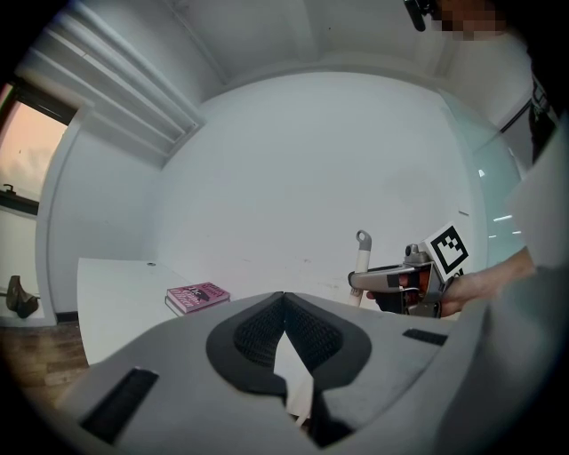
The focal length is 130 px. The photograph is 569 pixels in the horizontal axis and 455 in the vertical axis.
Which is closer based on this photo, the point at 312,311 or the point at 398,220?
the point at 312,311

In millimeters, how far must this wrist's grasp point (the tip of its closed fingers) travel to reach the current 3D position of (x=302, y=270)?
456

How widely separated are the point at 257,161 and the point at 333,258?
2.096ft

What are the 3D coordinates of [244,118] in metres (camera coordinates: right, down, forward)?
(-0.304, -0.821, 0.824)

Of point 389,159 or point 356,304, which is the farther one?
point 389,159

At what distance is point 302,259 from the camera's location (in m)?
0.55

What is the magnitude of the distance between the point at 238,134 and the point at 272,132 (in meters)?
0.27

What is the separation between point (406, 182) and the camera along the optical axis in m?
0.47

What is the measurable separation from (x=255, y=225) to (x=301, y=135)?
1.806ft

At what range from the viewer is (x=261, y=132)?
740 mm

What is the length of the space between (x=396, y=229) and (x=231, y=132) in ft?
3.82

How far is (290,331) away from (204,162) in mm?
1128

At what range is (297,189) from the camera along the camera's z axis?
0.61m

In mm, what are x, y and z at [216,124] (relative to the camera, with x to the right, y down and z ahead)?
(-588, -891, 921)

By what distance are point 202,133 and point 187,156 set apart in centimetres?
25.4

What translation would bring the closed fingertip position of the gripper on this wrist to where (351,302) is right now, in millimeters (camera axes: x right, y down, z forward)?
(112, 81, 98)

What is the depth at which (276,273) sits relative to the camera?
0.57m

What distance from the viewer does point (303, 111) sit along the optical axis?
68.3 centimetres

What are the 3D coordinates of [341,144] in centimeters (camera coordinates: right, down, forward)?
(28.6, -41.9, 58.2)

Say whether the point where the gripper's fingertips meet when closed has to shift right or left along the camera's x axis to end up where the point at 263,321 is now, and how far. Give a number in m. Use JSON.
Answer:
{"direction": "left", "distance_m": 0.022}

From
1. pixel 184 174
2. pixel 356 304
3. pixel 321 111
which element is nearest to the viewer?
pixel 356 304

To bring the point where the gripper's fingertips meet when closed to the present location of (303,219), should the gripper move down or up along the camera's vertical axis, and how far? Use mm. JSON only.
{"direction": "up", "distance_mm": 87}

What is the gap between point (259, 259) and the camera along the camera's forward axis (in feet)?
1.98

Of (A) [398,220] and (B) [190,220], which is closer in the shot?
(A) [398,220]

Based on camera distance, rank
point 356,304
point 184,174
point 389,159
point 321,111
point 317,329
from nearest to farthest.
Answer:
point 317,329 → point 356,304 → point 389,159 → point 321,111 → point 184,174

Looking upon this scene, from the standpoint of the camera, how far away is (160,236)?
0.89m

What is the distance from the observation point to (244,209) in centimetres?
67.2
